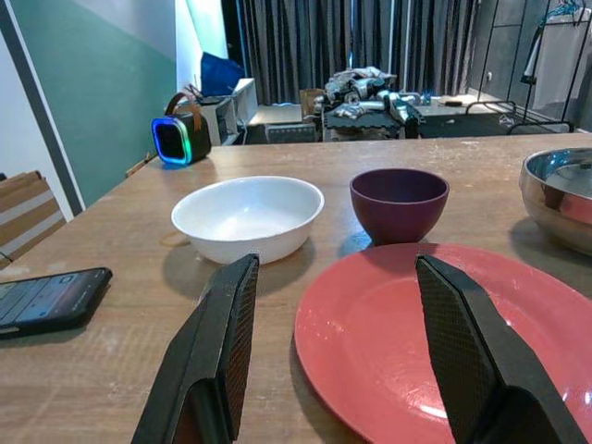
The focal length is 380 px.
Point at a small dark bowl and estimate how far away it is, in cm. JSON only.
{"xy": [393, 215], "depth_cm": 35.4}
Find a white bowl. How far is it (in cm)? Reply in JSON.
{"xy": [264, 215], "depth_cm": 44.7}
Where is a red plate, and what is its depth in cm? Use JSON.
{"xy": [361, 332], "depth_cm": 26.4}
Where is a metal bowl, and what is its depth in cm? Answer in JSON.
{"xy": [548, 205], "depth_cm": 34.9}
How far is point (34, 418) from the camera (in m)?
0.234
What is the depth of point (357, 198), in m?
0.371
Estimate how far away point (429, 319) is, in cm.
9.8
